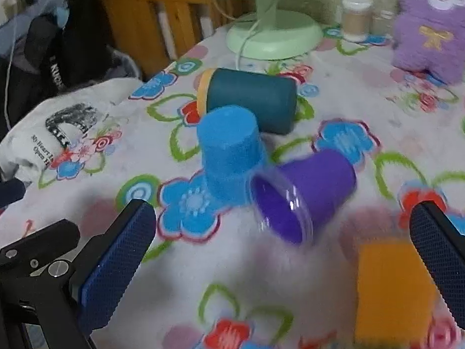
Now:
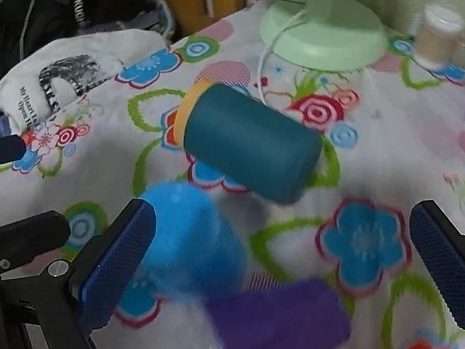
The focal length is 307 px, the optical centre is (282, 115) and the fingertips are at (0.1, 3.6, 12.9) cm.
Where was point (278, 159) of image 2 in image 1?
[273, 102]
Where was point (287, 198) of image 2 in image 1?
[284, 129]
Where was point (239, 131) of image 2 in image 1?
[244, 89]
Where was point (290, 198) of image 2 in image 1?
[286, 128]
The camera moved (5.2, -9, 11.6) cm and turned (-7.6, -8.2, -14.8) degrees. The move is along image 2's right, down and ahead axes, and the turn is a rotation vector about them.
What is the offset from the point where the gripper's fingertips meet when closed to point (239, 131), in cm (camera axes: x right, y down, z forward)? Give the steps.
Match in image 1: (244, 89)
Lens distortion: small
Without the rotation = (244, 89) rotated by (7.6, 8.2, 14.8) degrees = (301, 45)
Shift in y = 45 - 131 = -86 px
Pixels from centre = 45 - 115 = -70 px
Depth = (focal length · move down - pixels from centre · move ahead) / shift = (307 · (-9) - (-70) · 11.6) / (-86) = (-2763 - (-812)) / (-86) = -1951 / (-86) = 22.7 cm
Right of the camera = (x - centre x) · depth / focal length = (239 - 282) · 22.7 / 307 = -3.2 cm
Down from the camera = (y - centre y) · depth / focal length = (131 - 115) · 22.7 / 307 = 1.2 cm
From the fingertips = (right, down, depth) - fingertips = (-3.2, 1.2, 22.7) - (0.1, 3.6, 12.9) = (-3.3, -2.4, 9.8) cm
Between the fingers? no
